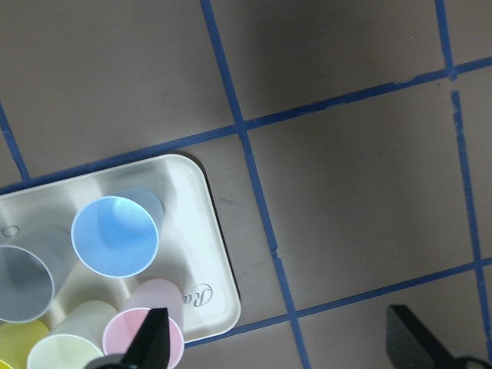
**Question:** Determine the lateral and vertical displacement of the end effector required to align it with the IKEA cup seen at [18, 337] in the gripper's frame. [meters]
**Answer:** left: 0.258 m and down: 0.127 m

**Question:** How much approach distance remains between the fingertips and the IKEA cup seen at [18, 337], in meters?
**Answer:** 0.200 m

